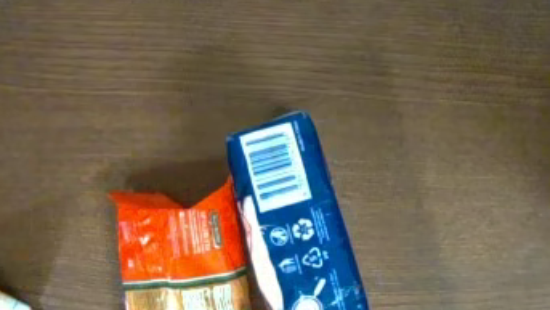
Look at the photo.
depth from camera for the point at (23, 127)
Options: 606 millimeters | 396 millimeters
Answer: 396 millimeters
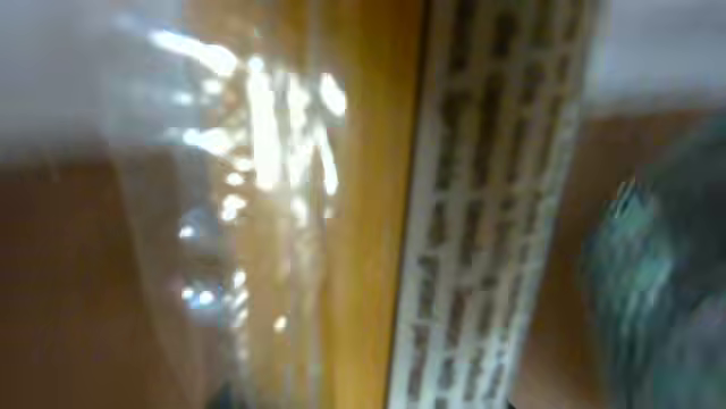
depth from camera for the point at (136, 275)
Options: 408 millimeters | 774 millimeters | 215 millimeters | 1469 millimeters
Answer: 408 millimeters
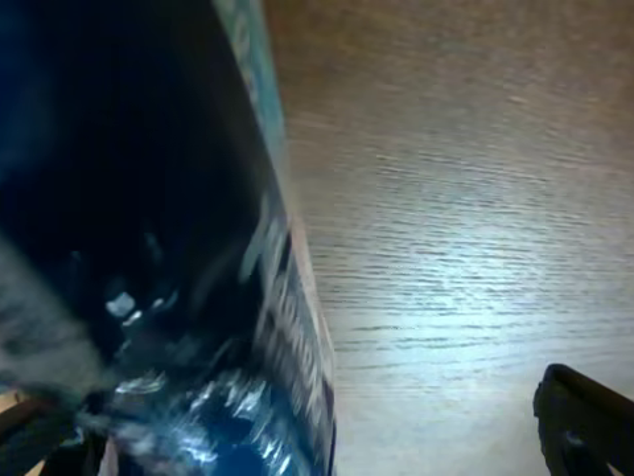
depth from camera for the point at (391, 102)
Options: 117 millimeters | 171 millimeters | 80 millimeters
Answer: 117 millimeters
